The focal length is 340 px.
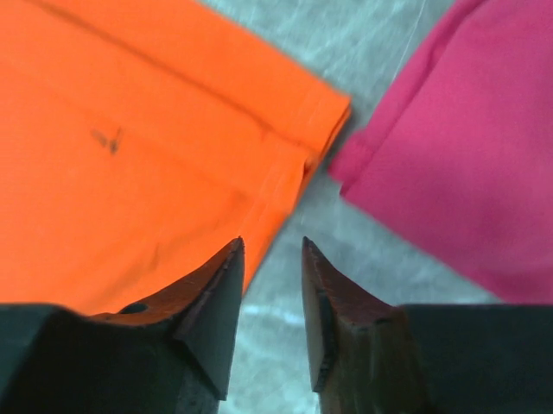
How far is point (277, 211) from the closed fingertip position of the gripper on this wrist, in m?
0.026

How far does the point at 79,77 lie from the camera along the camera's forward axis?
0.160 metres

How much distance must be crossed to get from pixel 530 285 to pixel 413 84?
10.6 centimetres

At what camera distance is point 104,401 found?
1.78 inches

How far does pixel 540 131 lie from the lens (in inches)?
5.18

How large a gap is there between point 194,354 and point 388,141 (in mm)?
110

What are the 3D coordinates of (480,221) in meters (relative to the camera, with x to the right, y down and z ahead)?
(0.085, 0.007, 0.144)

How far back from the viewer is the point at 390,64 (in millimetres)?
157

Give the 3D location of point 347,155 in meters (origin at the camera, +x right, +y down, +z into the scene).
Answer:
(0.029, -0.023, 0.155)

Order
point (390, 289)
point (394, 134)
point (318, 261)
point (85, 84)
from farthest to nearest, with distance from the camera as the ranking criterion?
point (390, 289), point (85, 84), point (394, 134), point (318, 261)

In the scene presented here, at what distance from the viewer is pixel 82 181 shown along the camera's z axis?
6.88 inches

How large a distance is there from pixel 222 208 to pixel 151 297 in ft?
0.292

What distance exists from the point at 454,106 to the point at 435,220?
0.158ft

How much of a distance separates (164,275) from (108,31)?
12.4 cm

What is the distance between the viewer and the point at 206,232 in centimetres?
17.8

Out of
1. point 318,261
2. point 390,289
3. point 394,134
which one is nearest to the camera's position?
point 318,261

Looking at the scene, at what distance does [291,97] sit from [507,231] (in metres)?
0.111

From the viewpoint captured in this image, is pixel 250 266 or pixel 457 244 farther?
pixel 250 266

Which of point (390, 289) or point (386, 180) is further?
point (390, 289)

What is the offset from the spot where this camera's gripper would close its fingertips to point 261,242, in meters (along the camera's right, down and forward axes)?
(-0.006, 0.001, 0.028)

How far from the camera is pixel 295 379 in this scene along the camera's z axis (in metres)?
0.203

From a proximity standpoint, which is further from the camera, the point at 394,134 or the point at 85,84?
the point at 85,84

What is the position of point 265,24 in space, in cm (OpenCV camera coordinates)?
(-0.8, -8.3, 15.5)

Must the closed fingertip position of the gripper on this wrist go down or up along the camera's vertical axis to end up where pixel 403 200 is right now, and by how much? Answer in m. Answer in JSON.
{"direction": "up", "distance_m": 0.021}

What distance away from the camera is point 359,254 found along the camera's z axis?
181 millimetres

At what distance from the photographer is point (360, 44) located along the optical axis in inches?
6.12

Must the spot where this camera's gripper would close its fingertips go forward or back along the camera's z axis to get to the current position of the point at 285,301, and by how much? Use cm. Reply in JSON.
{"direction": "forward", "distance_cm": 4.1}
